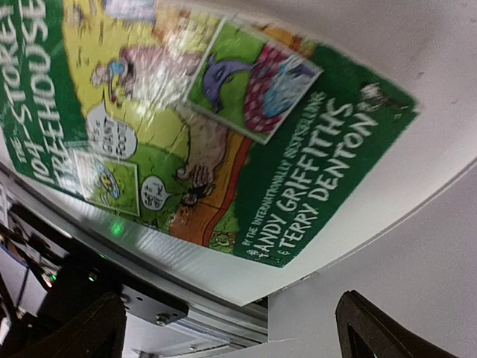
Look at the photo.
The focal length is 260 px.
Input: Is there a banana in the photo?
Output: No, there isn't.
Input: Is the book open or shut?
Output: The book is shut.
Input: After a 1 inch push forward along its pointing axis, is the end effector still shy of the cover at pixel [216, 127]? (Y/N)
Output: Y
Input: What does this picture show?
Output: A colourful illustrated children's book with a green cover lies on a pale surface, with dark gripper parts at the bottom edge of the view.
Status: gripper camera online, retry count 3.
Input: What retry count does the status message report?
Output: The reported retry count is 3.
